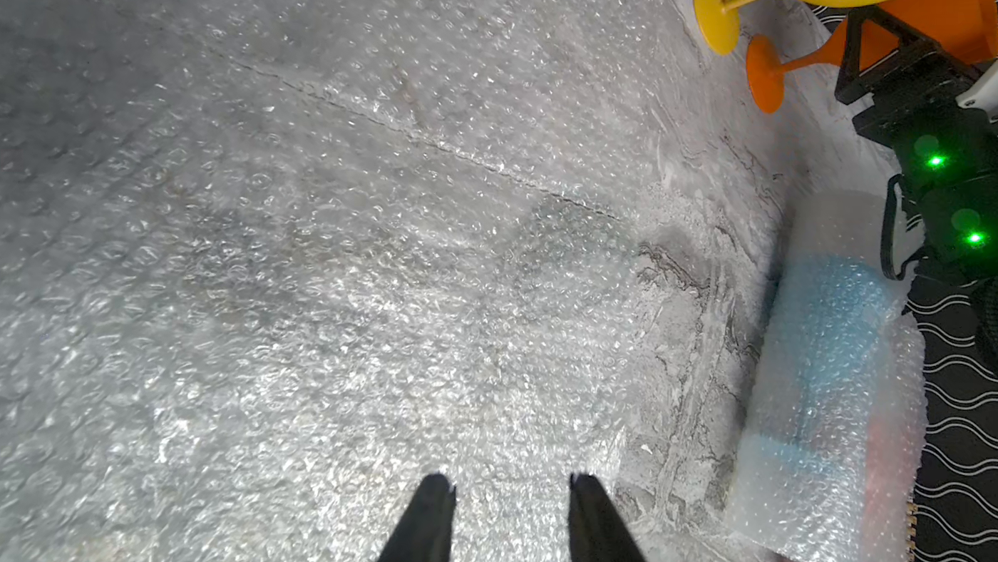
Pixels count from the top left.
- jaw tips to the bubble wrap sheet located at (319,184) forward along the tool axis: 14.6 cm.
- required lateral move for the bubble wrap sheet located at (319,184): Left.
